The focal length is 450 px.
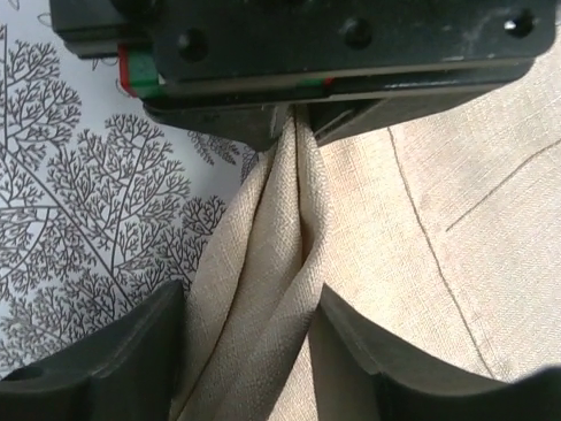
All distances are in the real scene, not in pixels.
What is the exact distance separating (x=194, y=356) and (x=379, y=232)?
86mm

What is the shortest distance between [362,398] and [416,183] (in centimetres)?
12.3

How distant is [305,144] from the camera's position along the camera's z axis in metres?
0.127

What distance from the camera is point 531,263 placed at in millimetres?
205

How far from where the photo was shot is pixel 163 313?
11.3cm

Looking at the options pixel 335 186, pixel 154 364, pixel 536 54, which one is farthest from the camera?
pixel 335 186

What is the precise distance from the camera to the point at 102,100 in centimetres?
14.4

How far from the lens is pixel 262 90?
6.7 cm

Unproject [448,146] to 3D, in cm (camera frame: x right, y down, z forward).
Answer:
(6.8, -2.6, 19.0)

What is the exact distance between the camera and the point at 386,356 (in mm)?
85

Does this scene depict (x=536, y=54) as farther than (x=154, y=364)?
No

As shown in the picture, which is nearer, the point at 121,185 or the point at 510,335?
the point at 121,185

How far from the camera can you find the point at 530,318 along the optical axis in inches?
8.06

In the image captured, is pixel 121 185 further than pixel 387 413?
Yes

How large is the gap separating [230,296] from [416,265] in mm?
86

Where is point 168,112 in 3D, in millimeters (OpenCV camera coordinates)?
(-18, -16, 73)

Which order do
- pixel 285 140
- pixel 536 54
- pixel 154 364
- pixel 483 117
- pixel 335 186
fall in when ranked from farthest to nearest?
pixel 483 117
pixel 335 186
pixel 285 140
pixel 154 364
pixel 536 54

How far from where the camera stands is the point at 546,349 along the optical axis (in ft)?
0.683

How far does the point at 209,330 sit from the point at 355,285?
65 mm

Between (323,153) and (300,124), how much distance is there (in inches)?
1.67

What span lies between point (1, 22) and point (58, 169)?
4.7 centimetres

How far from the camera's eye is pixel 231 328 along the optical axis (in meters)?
0.132

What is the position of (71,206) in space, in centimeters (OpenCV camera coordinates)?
(-6.7, -0.1, 14.0)
